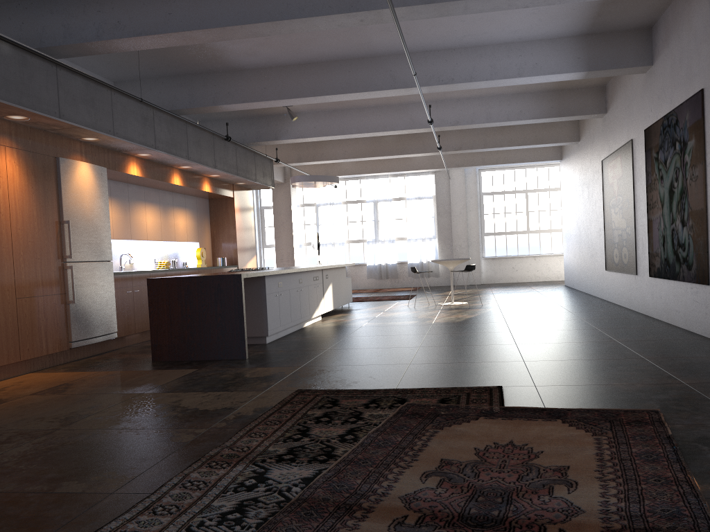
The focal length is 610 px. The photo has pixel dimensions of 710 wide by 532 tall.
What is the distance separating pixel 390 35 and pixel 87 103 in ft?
12.6

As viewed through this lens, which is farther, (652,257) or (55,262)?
(652,257)

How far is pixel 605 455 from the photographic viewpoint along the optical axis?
305cm

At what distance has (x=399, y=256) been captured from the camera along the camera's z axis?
20.5 metres

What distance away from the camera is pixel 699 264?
22.6 ft

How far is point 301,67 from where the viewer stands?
9.02 meters

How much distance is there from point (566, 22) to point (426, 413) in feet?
20.0

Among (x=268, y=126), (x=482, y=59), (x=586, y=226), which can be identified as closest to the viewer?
(x=482, y=59)

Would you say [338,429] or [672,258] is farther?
[672,258]

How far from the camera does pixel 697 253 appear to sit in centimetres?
696

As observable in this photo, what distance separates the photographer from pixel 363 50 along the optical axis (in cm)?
861

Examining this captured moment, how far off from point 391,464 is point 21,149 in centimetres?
583

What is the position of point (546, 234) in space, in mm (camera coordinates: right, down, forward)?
(5354, -1461, 19945)

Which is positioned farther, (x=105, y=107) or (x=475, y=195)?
(x=475, y=195)

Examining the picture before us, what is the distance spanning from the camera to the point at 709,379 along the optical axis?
4.74m

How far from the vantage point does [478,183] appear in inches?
791

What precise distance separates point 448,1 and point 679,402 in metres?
4.11

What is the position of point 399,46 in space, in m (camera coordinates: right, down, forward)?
(0.24, -3.23, 8.48)

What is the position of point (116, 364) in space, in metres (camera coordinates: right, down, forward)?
(-3.01, 0.97, 6.98)

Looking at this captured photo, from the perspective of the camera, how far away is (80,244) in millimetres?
7513

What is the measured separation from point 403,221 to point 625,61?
1242 centimetres

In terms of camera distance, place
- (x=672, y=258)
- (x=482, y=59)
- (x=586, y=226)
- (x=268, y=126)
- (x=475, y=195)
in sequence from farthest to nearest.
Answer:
(x=475, y=195), (x=586, y=226), (x=268, y=126), (x=482, y=59), (x=672, y=258)

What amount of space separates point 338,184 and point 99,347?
44.0ft
